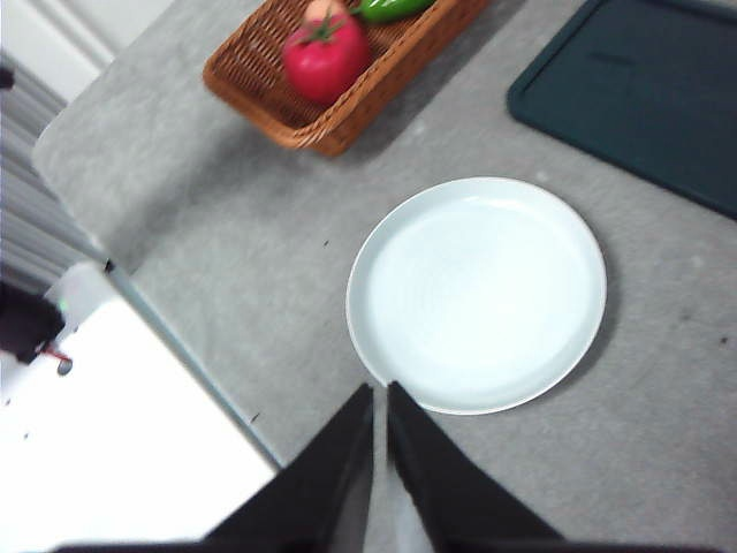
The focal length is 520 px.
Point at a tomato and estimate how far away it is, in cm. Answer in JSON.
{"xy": [326, 54], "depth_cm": 47.3}
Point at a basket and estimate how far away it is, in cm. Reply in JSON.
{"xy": [244, 72], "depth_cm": 54.0}
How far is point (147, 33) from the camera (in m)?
0.720
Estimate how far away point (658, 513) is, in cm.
29.6
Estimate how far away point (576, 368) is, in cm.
34.3
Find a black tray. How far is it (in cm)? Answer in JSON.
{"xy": [633, 83], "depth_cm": 41.3}
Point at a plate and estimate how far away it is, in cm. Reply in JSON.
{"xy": [477, 293], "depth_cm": 38.6}
